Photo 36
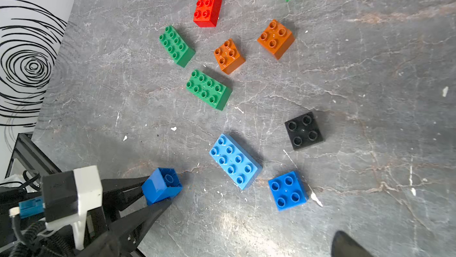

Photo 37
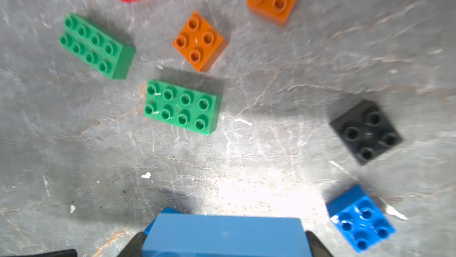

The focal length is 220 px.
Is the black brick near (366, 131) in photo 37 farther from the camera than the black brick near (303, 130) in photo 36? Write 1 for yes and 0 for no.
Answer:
0
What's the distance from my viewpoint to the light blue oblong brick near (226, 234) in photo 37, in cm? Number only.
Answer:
8.5
